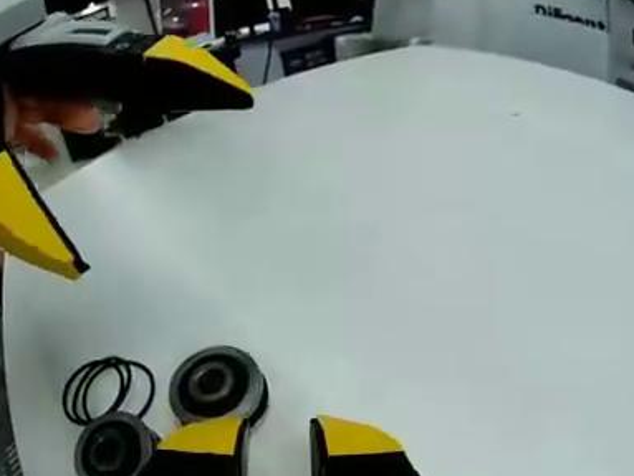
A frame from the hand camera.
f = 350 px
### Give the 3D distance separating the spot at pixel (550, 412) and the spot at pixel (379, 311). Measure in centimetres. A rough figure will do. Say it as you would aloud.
Ten centimetres.

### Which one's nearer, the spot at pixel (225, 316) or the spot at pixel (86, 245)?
The spot at pixel (225, 316).

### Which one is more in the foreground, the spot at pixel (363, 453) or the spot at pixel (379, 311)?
The spot at pixel (363, 453).

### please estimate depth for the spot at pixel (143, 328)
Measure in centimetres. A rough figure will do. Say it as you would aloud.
Nineteen centimetres.

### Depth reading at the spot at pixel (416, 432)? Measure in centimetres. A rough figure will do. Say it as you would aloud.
Thirteen centimetres.

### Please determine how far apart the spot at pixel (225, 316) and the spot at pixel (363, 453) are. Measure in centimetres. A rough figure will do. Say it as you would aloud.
Thirteen centimetres.

